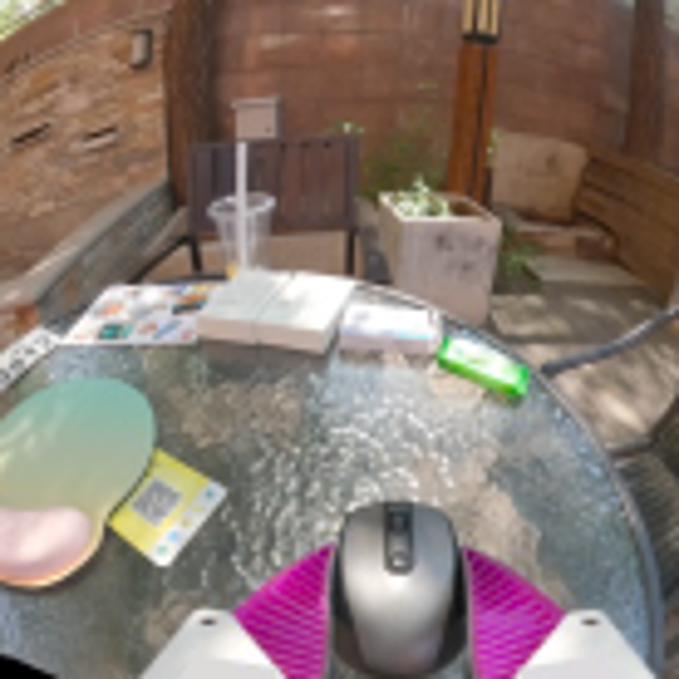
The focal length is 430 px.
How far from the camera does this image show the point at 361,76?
9.224 ft

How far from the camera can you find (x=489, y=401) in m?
0.380

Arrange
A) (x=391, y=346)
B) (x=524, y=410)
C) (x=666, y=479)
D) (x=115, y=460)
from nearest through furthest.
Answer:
(x=115, y=460) < (x=524, y=410) < (x=391, y=346) < (x=666, y=479)

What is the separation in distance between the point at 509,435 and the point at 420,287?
143.2 cm

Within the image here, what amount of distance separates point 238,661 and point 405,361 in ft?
1.219

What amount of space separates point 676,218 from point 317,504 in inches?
116.56

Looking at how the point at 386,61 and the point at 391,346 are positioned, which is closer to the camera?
the point at 391,346

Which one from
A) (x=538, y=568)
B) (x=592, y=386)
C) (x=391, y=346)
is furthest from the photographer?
(x=592, y=386)

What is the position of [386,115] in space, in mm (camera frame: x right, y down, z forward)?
(303, -1740, 2990)

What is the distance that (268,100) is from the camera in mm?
2742

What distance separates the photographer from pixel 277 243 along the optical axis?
7.277 ft

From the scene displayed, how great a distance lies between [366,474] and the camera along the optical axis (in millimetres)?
312

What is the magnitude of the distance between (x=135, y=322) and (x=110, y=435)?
0.207 m

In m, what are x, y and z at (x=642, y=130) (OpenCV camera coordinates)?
(2.167, -1.689, 2.341)

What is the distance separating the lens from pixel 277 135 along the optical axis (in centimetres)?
301.1

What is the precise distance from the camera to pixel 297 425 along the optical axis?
0.358 meters

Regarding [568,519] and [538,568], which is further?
[568,519]

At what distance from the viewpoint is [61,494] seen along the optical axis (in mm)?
284

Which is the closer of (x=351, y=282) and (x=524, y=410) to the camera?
(x=524, y=410)

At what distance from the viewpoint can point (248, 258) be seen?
0.559 metres

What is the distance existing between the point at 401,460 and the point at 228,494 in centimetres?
13.5

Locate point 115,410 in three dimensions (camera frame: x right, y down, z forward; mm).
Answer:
(-218, 61, 371)

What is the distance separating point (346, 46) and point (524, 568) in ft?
11.122
